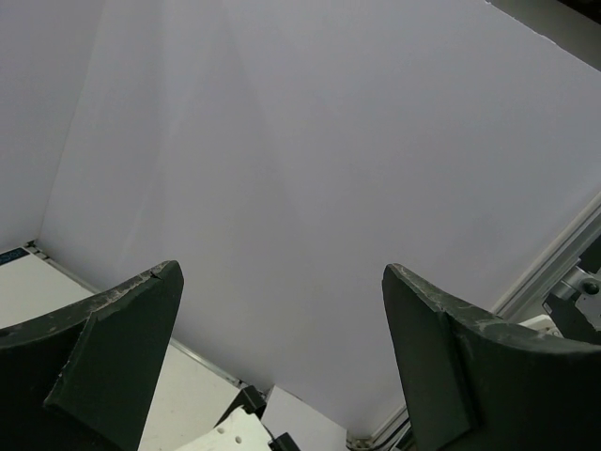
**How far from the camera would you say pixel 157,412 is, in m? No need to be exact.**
~0.75 m.

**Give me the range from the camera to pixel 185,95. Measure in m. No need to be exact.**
~0.78 m.

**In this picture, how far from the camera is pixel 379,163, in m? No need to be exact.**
~0.73 m.

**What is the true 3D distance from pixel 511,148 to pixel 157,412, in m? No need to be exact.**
~0.86 m.

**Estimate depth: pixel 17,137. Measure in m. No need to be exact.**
~0.76 m.

